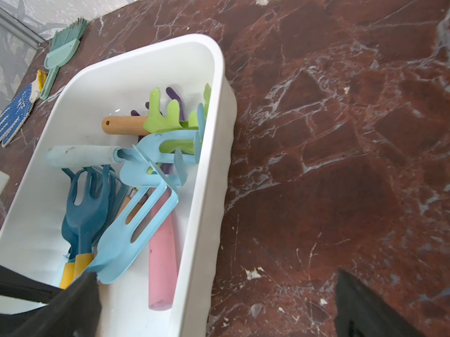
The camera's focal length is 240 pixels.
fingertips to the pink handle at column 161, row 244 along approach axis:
0.093 metres
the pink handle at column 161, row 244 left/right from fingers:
left 0.049 metres
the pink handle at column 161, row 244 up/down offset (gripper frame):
down 0.082 metres
